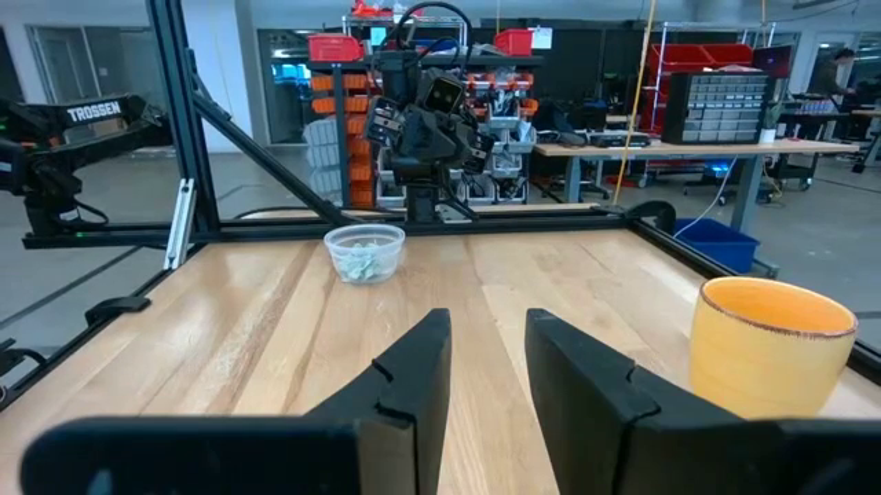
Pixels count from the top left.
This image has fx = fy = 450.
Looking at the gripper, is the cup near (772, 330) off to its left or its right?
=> right
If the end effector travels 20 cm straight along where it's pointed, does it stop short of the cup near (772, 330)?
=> no
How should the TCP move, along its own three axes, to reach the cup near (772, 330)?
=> right 18.8 cm, then down 8.3 cm, then forward 13.6 cm
